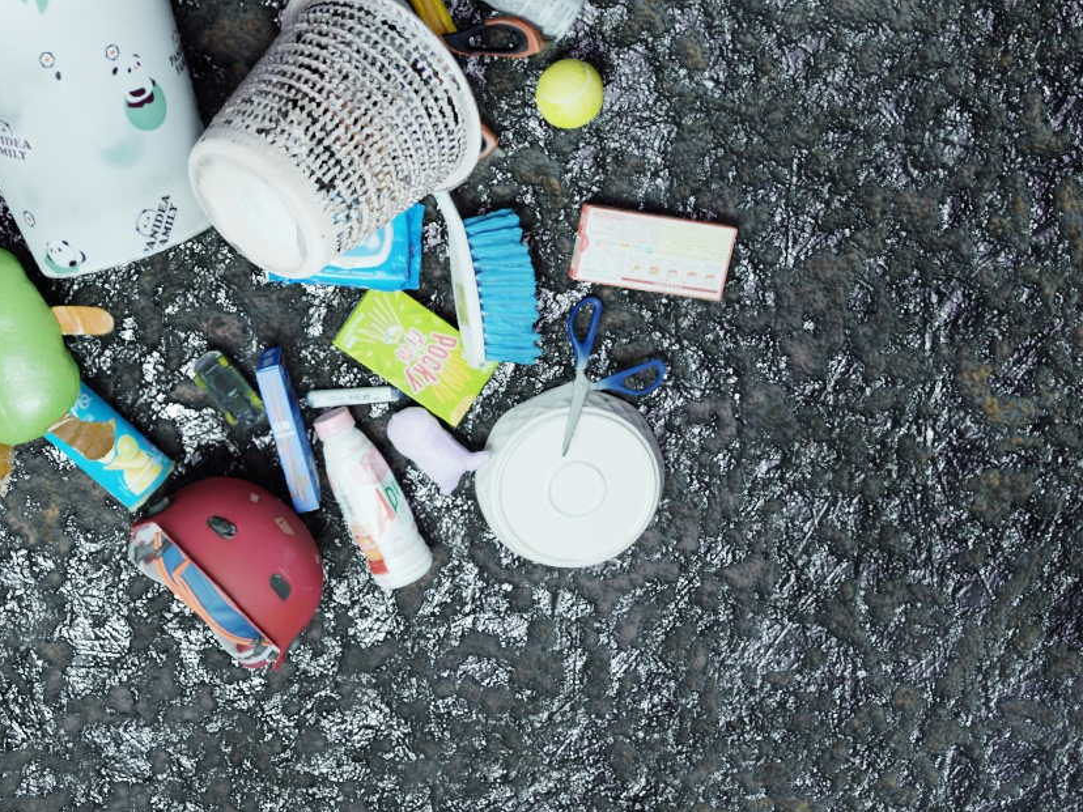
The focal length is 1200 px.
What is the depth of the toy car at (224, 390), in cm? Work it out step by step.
Edge pixels: (201, 355), (257, 426)
Actual span parallel to the image plane ≈ 9.4 cm
Span in the image = √((257 − 201)² + (426 − 355)²) = 90 px
Depth = focal length × actual span / span in the image = 1200 × 9.4 / 90 = 125.3 cm
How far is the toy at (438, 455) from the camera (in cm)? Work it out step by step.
Edge pixels: (398, 411), (465, 473)
Actual span parallel to the image plane ≈ 9.7 cm
Span in the image = √((465 − 398)² + (473 − 411)²) = 91 px
Depth = focal length × actual span / span in the image = 1200 × 9.7 / 91 = 127.9 cm
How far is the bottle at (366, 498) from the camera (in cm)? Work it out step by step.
Edge pixels: (327, 410), (413, 583)
Actual span parallel to the image plane ≈ 20.5 cm
Span in the image = √((413 − 327)² + (583 − 410)²) = 193 px
Depth = focal length × actual span / span in the image = 1200 × 20.5 / 193 = 127.5 cm
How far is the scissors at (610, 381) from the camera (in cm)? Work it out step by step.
Edge pixels: (570, 310), (569, 449)
Actual span parallel to the image plane ≈ 14.3 cm
Span in the image = √((570 − 569)² + (449 − 310)²) = 139 px
Depth = focal length × actual span / span in the image = 1200 × 14.3 / 139 = 123.5 cm
